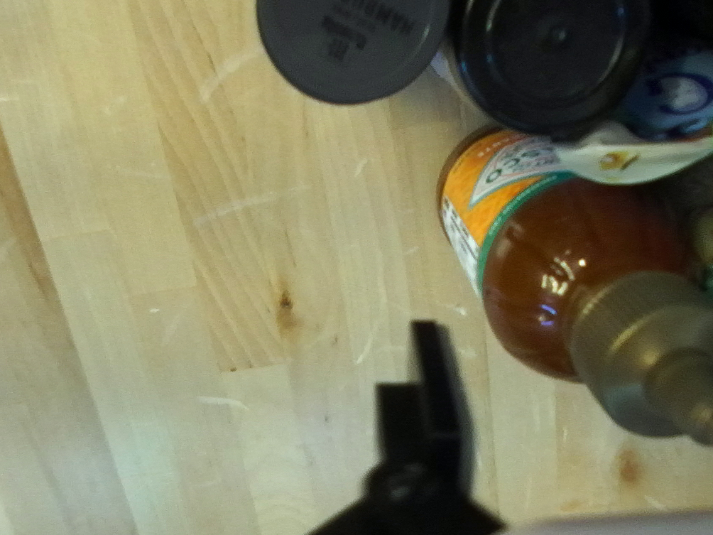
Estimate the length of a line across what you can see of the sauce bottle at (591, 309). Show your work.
Actual size ≈ 4.8 cm
Edges: (516, 356), (688, 250)
Apparent size = √((688 − 516)² + (356 − 250)²) = 202 px
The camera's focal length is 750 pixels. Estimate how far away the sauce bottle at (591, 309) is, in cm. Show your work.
Depth = focal length × actual size / apparent size = 750 × 4.8 / 202 = 17.8 cm
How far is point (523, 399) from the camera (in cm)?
32.6
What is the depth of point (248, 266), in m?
0.297
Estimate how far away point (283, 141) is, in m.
0.277
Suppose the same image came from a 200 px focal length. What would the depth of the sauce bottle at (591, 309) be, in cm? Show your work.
Depth = focal length × actual size / apparent size = 200 × 4.8 / 202 = 4.8 cm
